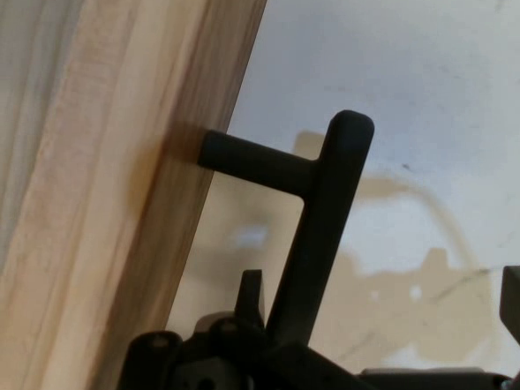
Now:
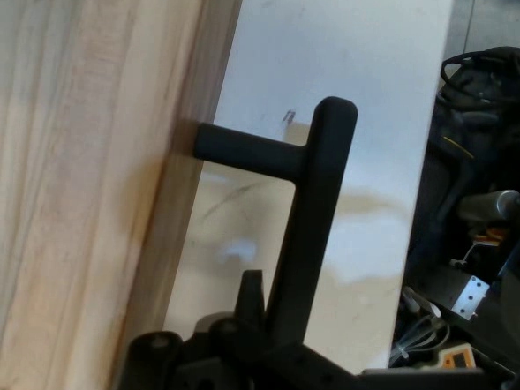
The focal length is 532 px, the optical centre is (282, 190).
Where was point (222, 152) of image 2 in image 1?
moved
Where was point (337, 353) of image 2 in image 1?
out of view
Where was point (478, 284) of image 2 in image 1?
out of view
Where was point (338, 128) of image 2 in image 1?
moved
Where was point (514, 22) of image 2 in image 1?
out of view
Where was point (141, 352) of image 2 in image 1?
on the gripper
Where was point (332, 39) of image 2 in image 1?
out of view
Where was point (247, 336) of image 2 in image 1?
on the gripper
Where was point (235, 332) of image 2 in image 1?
on the gripper
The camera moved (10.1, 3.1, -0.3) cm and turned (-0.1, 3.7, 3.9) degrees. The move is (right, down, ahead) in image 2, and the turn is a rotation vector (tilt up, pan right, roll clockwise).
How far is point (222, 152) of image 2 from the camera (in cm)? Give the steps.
Match in image 1: it moved, so can't triangulate
Depth ~ 18.0 cm
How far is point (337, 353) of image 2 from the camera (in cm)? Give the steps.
Match in image 1: out of view, so can't triangulate
Depth ~ 26.6 cm
